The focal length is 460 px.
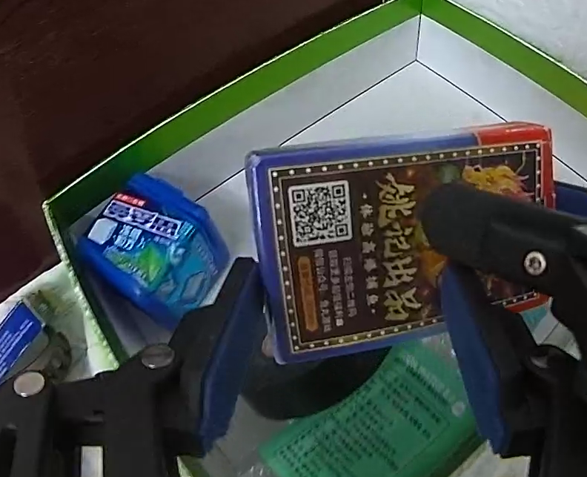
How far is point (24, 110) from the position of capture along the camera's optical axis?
0.180 m

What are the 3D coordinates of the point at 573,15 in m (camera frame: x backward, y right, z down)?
(-0.192, 0.153, -0.118)

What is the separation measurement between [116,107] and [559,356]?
0.711ft

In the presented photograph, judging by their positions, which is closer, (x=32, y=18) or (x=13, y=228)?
(x=32, y=18)

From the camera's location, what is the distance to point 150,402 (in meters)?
0.072

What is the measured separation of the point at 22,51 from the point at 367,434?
0.677ft

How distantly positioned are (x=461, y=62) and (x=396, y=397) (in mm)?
237

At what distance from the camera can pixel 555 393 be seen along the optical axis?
6.5 cm

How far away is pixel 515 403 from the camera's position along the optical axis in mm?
68

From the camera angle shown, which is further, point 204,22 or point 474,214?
point 204,22

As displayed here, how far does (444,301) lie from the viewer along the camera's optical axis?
106 millimetres

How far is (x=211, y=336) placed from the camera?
9.0 centimetres

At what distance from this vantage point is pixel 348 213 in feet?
0.351

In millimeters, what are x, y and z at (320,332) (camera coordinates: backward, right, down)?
(-114, 6, 24)

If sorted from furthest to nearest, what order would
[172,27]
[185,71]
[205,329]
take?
[185,71] → [172,27] → [205,329]

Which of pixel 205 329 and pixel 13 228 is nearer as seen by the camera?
pixel 205 329

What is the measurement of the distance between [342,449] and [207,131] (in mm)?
178

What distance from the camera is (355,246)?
109 millimetres

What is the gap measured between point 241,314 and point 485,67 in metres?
0.255

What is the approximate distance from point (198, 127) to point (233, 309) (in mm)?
166

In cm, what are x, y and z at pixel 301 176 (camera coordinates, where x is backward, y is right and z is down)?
(-10.4, 0.2, -1.4)

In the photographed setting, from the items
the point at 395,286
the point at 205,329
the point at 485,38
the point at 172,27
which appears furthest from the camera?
the point at 485,38

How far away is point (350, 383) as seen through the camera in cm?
16.5
